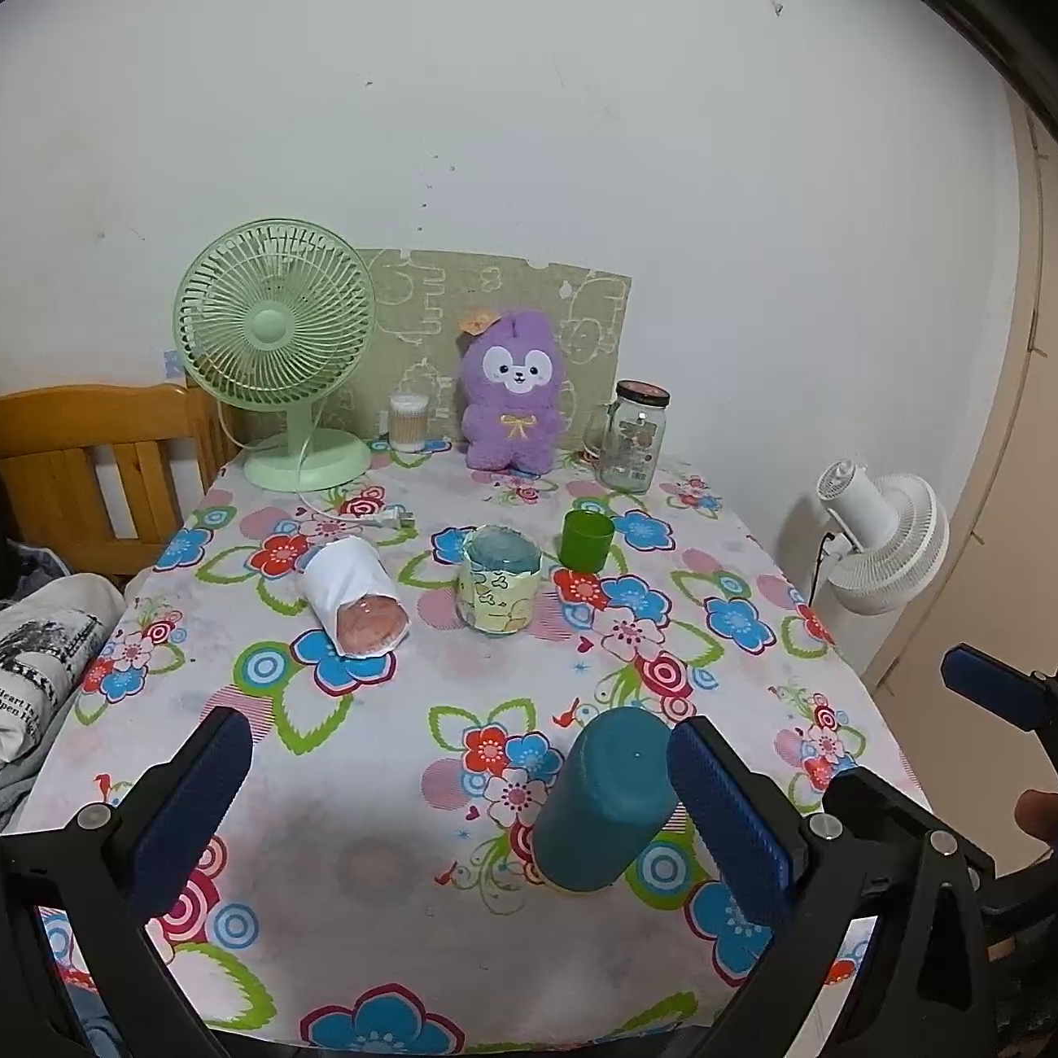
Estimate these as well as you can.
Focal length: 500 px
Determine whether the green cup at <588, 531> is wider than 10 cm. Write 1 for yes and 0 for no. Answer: 0
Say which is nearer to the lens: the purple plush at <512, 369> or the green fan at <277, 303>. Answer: The green fan, it seems.
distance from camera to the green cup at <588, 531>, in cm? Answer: That's 49.8 cm.
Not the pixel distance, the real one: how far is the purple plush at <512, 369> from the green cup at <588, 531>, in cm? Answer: About 25.1 cm, straight-line.
